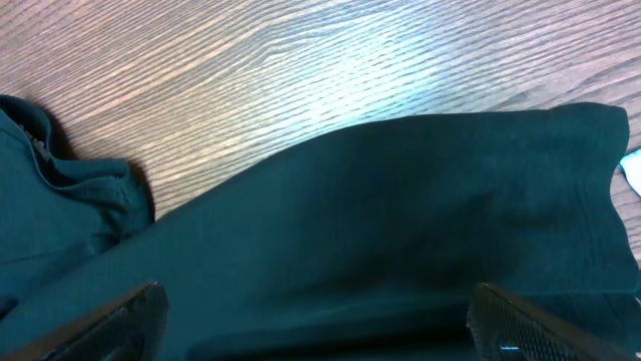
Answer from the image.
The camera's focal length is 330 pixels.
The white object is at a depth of twenty centimetres.
